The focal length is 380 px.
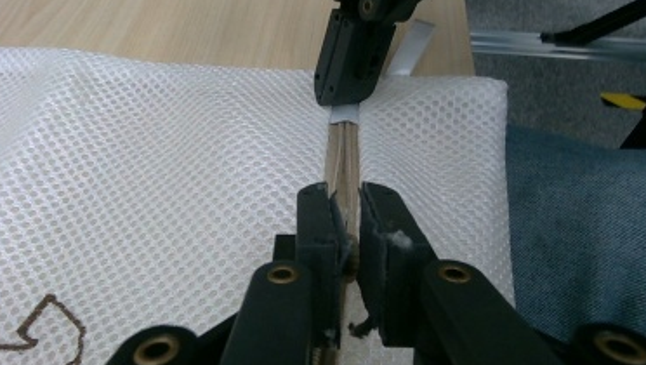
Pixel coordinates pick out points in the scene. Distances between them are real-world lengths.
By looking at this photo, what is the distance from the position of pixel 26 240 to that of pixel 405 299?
145 mm

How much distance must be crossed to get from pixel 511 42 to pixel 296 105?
4.194 ft

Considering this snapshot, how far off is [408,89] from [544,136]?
0.421ft

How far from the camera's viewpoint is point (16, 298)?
0.13m

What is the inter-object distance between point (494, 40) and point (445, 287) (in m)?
1.36

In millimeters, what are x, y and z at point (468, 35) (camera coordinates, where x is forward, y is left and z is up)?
(207, -79, 80)

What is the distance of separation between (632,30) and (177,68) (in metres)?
1.54

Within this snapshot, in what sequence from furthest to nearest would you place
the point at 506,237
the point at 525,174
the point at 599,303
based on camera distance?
the point at 525,174
the point at 599,303
the point at 506,237

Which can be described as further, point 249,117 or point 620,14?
point 620,14

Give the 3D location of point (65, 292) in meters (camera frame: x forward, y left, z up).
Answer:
(0.132, 0.093, -0.040)

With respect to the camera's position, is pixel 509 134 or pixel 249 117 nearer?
pixel 249 117

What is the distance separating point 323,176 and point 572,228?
0.457 feet

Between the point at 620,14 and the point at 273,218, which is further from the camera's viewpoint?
the point at 620,14

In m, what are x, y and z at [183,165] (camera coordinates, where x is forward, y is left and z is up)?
(0.159, 0.060, 0.007)

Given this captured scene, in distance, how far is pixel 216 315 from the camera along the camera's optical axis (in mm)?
128

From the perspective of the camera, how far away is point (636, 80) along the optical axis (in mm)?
1145

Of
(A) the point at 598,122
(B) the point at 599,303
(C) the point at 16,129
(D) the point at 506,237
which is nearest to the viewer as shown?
(D) the point at 506,237

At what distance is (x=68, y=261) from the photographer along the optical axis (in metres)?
0.14

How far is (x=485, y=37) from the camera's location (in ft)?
4.04

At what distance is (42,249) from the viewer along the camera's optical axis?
14.0 centimetres

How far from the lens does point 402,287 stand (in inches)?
2.98

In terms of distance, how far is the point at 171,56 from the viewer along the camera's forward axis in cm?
19.9

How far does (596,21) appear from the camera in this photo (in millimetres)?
1154
